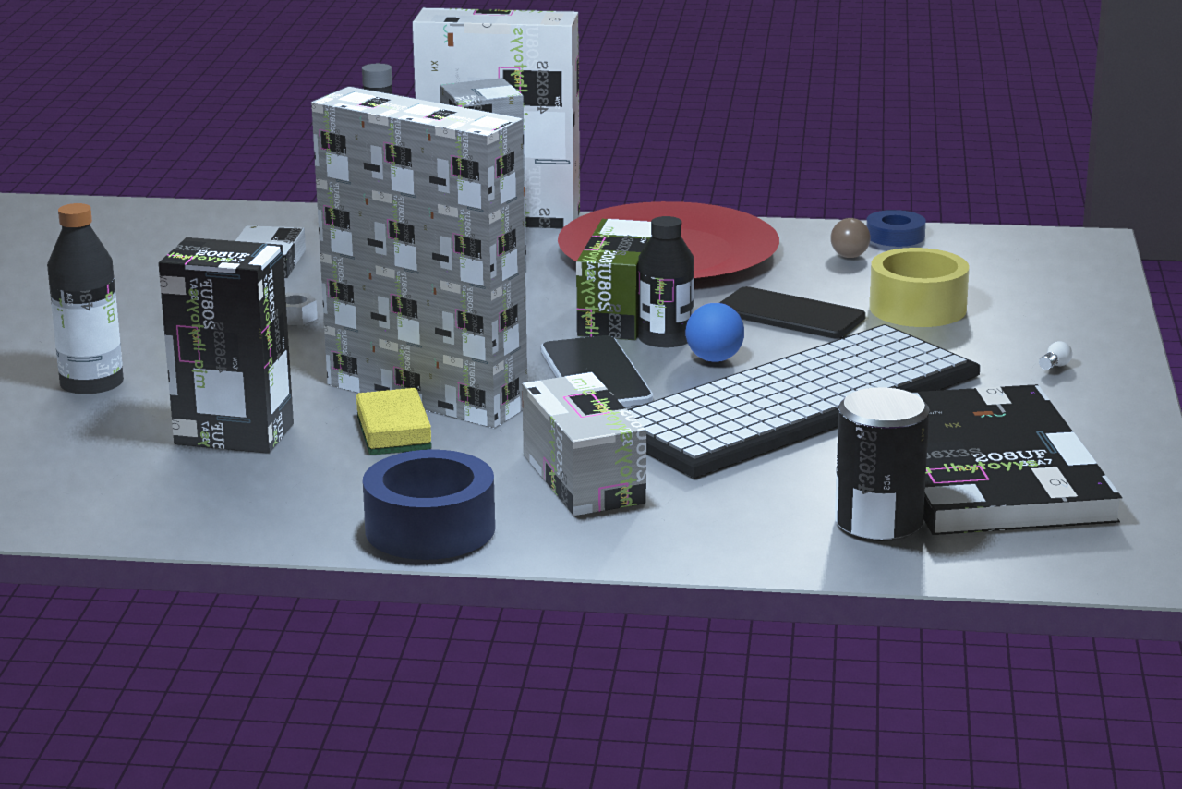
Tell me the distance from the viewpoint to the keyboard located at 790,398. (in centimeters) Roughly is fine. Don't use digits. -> Two hundred twenty-one centimetres.
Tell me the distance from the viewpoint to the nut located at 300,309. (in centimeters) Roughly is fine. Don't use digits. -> Two hundred forty-one centimetres.
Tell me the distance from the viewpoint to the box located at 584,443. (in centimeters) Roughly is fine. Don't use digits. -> Two hundred one centimetres.
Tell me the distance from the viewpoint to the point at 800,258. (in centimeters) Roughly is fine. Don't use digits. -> Two hundred fifty-nine centimetres.
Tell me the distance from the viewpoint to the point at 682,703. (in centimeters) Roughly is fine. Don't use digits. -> Three hundred eleven centimetres.
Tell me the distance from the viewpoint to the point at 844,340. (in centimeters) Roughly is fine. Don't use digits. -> Two hundred thirty-three centimetres.
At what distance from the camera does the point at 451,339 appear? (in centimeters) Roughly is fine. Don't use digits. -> Two hundred eighteen centimetres.
